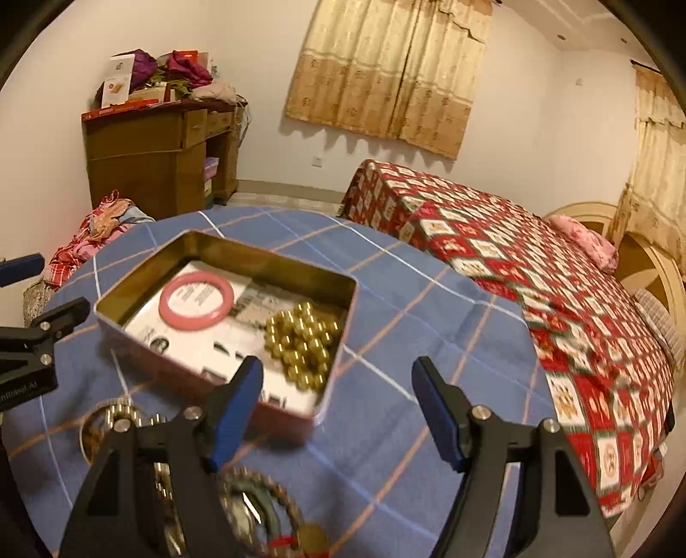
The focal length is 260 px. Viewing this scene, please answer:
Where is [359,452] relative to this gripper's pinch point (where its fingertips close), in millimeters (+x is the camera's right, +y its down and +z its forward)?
(17, 79, 36)

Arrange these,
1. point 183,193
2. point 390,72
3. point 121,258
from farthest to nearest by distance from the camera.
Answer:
1. point 390,72
2. point 183,193
3. point 121,258

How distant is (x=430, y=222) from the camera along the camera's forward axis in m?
0.61

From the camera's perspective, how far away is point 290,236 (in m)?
0.37

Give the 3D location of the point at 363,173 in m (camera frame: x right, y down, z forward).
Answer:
(0.146, -0.617, 1.255)

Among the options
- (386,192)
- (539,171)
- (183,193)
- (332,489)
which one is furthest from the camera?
(539,171)

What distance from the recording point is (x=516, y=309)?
0.30m

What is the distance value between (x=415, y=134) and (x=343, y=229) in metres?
1.98

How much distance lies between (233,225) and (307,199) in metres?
1.99

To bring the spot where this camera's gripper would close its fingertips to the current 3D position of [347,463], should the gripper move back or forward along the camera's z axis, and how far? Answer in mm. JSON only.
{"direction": "forward", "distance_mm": 27}

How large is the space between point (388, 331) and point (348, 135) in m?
2.13

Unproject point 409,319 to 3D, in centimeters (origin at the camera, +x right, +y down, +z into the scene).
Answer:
(8.4, 3.1, 29.0)

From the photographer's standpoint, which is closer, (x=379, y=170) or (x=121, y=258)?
(x=121, y=258)

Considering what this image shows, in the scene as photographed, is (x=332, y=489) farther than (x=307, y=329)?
No

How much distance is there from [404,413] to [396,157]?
2316 millimetres

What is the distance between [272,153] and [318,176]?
1.495 ft

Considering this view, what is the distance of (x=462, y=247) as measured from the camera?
1.712 ft

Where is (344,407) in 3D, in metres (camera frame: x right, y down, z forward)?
(0.007, 0.091, 0.194)

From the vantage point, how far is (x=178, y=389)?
16.0 centimetres

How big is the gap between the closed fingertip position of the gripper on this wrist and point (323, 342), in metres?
0.09

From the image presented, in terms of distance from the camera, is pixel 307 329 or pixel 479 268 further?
pixel 479 268

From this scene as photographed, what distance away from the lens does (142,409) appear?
0.472 feet

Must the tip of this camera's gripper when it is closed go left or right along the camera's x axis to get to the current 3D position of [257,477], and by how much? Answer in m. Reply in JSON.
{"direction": "left", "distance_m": 0.048}

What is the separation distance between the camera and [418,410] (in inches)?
7.90

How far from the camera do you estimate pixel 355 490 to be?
0.14 metres

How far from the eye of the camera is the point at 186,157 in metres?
0.93

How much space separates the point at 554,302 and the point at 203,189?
1557mm
